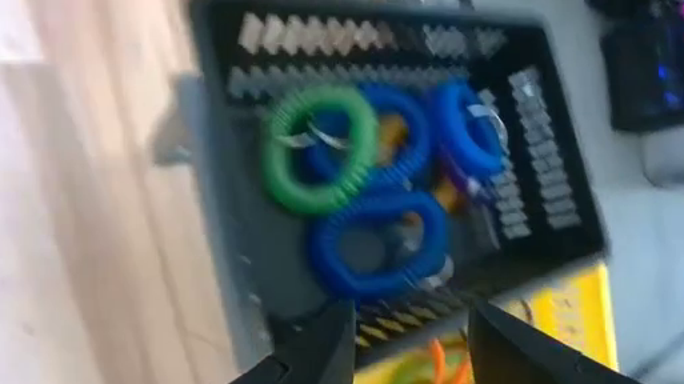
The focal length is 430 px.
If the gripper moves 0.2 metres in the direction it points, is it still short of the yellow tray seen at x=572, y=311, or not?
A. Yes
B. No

B.

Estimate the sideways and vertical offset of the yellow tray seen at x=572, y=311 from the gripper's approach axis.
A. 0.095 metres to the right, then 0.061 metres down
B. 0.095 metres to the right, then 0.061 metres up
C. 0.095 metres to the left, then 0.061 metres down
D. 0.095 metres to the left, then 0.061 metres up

A.

